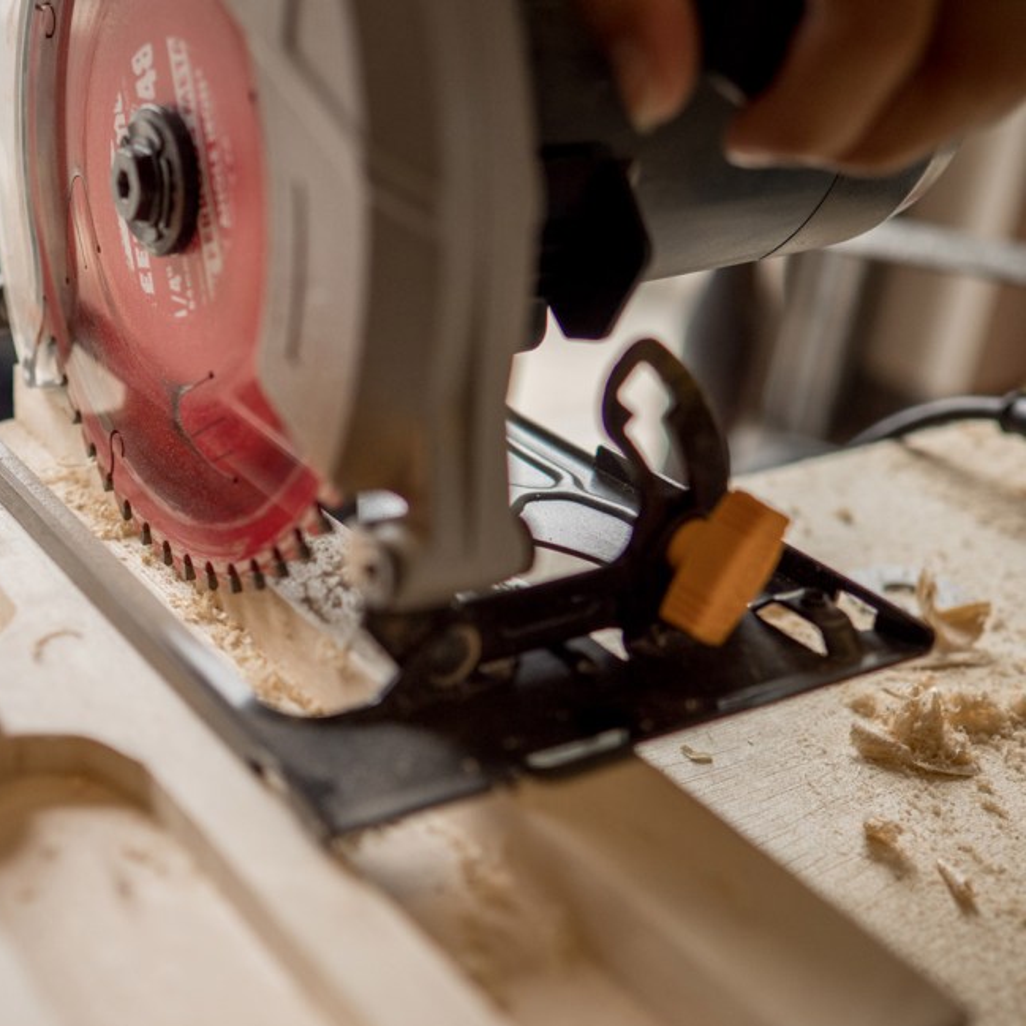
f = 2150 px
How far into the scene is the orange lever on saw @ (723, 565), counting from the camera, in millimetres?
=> 459
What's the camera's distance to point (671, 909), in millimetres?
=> 418
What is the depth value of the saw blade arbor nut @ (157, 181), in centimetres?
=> 47.1
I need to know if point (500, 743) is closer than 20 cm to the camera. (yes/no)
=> no
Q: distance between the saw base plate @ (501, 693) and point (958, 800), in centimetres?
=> 13.5
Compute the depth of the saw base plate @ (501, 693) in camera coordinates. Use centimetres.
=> 46.3
